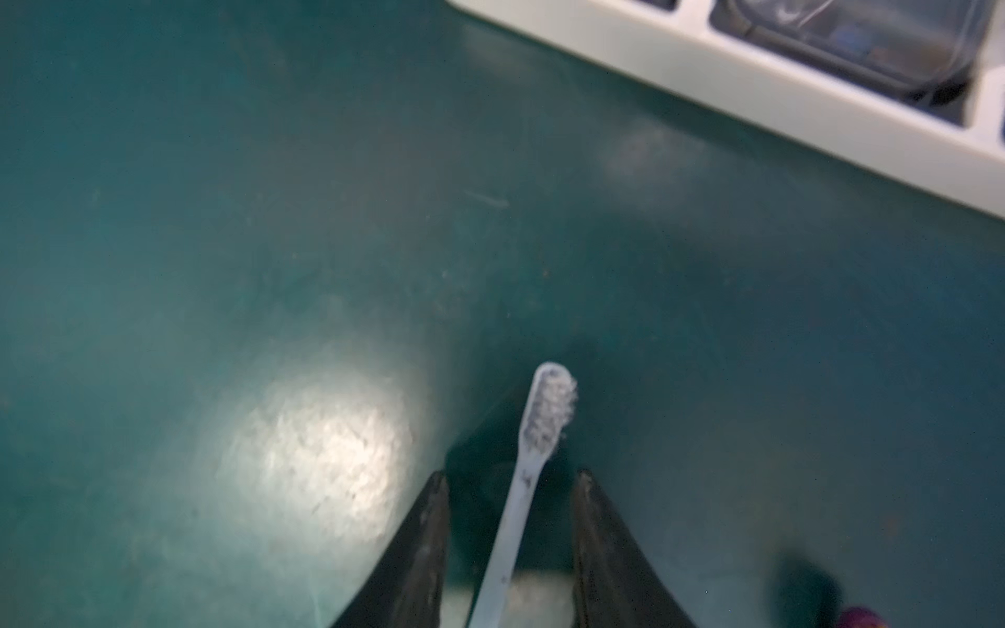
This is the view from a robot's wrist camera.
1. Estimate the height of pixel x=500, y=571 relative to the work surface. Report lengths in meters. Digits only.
0.000
